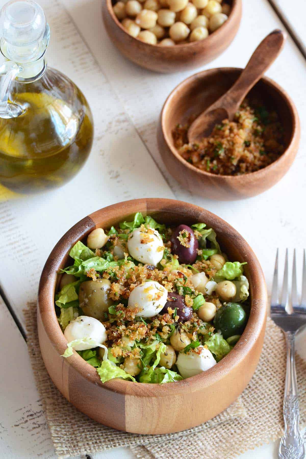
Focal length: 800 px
For my lab report, what is the width of the white mozzarella ball at pixel (86, 332), in m? Probably around 0.025 m.
The kalamata olive at pixel (184, 244): how long, in m? close to 0.026 m
For the green olive at pixel (95, 298), is its width over 0.01 m? True or false? true
Please work out how wide the small wooden bowl at pixel (138, 395) is. Measure in m. That'd be about 0.142 m.
How far is the white mozzarella ball at pixel (86, 332) from where the picture was taken, in m? It's 0.484 m away.
Hey, how wide's the kalamata olive at pixel (184, 244), in m? 0.018 m or so.
